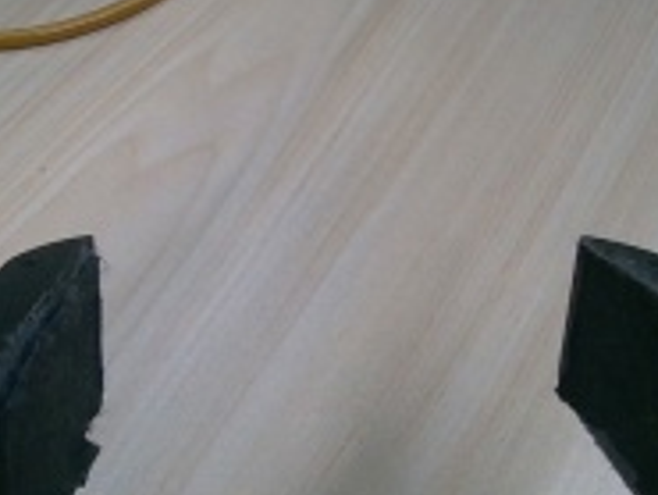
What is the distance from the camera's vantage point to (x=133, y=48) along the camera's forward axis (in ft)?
0.792

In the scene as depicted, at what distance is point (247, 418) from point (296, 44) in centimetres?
12.2

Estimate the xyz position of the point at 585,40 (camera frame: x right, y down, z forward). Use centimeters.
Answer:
(7.8, -6.4, 24.5)

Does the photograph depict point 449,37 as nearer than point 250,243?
No

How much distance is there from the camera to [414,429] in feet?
0.588

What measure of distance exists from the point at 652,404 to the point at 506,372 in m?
0.101

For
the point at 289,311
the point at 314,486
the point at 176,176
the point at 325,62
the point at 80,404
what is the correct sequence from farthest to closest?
the point at 325,62
the point at 176,176
the point at 289,311
the point at 314,486
the point at 80,404

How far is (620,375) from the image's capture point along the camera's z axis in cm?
9.4

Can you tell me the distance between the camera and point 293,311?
0.194 m

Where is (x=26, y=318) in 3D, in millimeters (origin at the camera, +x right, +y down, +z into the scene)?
(-31, 7, 76)

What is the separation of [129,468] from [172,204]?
73 millimetres

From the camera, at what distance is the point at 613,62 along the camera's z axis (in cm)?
24.0

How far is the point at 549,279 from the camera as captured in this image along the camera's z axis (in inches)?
7.89

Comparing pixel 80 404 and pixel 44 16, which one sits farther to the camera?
pixel 44 16

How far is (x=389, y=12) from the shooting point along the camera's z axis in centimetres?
25.1

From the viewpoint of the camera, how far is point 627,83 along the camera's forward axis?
236 millimetres

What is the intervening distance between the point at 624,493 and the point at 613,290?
9.7cm

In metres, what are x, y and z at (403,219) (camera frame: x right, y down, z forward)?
(0.019, -0.008, 0.209)

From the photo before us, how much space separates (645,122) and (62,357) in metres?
0.194

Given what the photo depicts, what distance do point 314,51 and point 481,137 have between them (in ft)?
0.193

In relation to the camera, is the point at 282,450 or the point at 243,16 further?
the point at 243,16

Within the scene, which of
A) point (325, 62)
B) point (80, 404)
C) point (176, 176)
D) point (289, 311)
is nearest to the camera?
point (80, 404)

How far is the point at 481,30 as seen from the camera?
24.7cm
